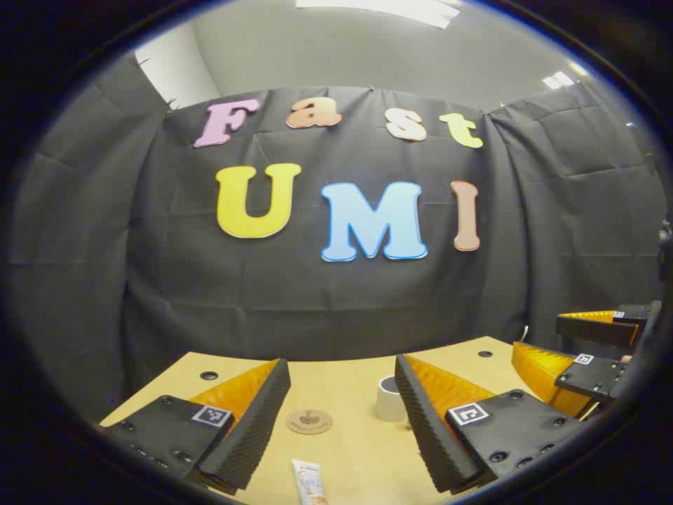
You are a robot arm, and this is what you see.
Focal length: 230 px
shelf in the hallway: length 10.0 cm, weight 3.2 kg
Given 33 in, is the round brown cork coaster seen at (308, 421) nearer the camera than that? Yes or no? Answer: Yes.
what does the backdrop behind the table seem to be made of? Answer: black fabric
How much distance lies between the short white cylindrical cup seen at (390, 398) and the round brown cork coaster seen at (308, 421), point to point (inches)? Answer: 8.2
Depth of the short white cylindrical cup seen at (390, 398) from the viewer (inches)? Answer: 13.9
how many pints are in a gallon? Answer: 8 pints
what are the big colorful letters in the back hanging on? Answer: the letters are hanging on a black curtain.
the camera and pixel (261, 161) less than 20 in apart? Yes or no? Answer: No.
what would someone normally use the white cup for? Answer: it's normally used for holding drinks like coffee or tea.
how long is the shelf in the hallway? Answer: the shelf in the hallway is 10.0 cm long.
